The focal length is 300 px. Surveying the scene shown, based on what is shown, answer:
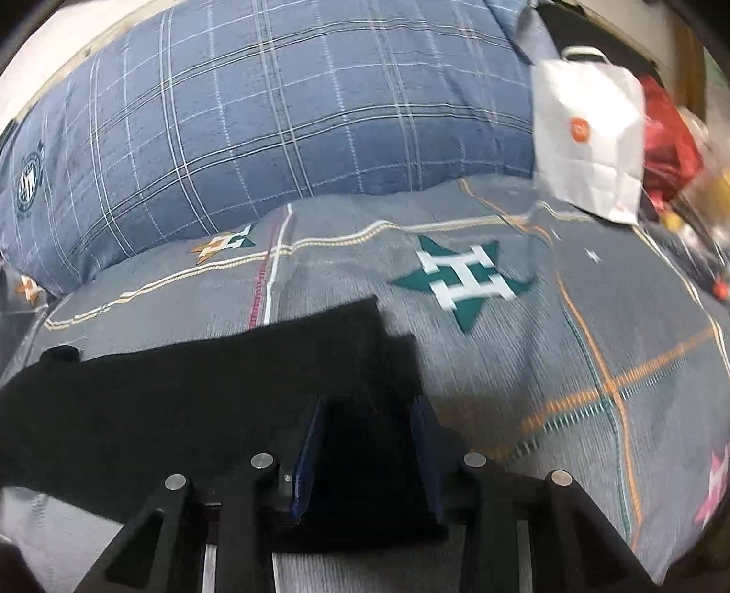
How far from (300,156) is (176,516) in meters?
0.395

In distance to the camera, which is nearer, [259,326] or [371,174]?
[259,326]

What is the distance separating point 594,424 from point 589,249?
0.603ft

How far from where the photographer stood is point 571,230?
0.805 ft

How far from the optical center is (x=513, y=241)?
231 millimetres

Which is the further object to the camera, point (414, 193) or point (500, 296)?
point (414, 193)

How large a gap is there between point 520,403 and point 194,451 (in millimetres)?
172

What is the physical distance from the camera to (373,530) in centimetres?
9.1

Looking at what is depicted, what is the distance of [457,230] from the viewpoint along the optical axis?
0.252 meters

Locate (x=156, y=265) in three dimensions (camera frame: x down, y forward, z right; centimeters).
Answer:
(-4.7, 30.7, -26.4)

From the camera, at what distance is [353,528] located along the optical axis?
0.302ft

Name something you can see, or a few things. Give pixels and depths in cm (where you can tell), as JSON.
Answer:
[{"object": "pants", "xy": [192, 387], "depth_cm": 14.9}, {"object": "white paper bag", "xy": [589, 133]}]

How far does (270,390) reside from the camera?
0.142 metres

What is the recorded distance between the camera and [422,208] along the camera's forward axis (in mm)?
295

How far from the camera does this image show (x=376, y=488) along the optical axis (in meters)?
0.102

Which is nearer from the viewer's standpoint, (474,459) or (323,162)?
(474,459)

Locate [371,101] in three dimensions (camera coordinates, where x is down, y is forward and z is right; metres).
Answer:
(-0.261, 0.333, 0.010)

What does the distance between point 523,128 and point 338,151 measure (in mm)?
290
